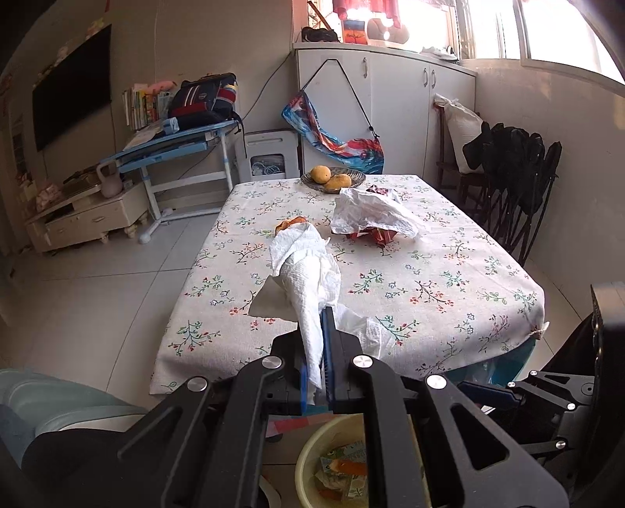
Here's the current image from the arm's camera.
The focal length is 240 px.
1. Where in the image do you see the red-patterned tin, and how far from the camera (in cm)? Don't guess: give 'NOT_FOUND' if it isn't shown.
NOT_FOUND
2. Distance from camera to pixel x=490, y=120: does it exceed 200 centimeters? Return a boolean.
false
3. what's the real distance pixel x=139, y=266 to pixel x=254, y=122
about 109.8 centimeters
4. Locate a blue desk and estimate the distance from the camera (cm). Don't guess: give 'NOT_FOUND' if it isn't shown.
x=176, y=145, 97.6 centimeters
